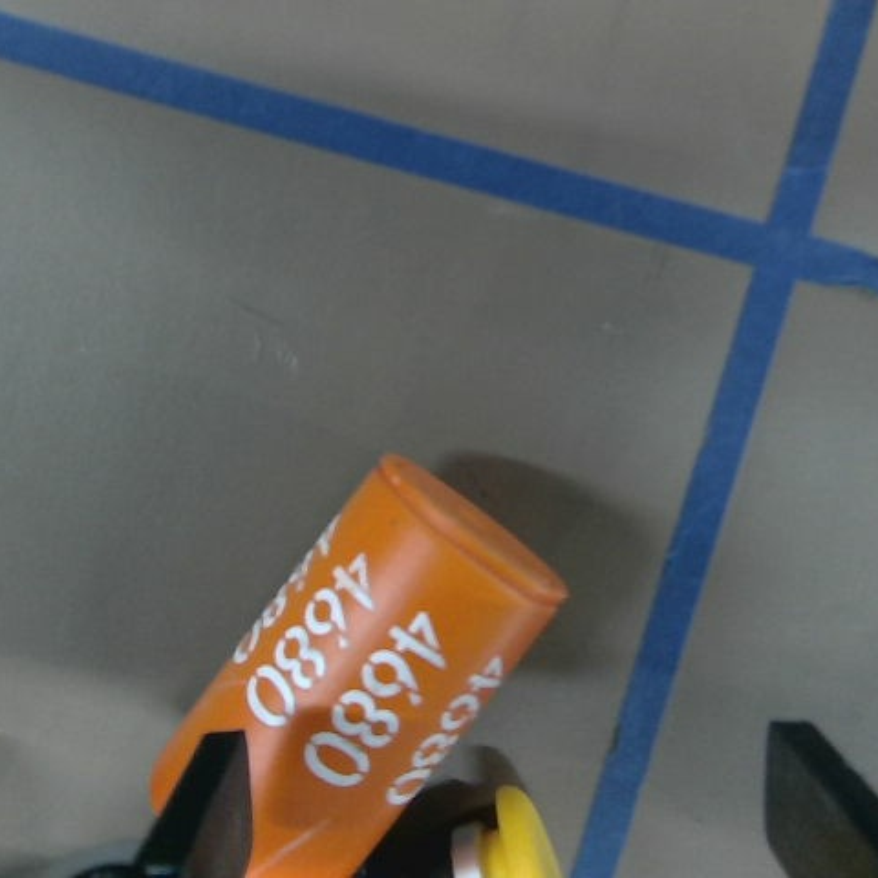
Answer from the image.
<question>Move the jaws to point at the yellow button cap near (527, 845): how far each way?
A) 0.7 cm right, then 2.9 cm up
B) 0.7 cm right, then 2.9 cm down</question>
<answer>B</answer>
<question>How far does the hand have to reach forward to get level with the yellow button cap near (527, 845)?</question>
<answer>1.4 cm</answer>
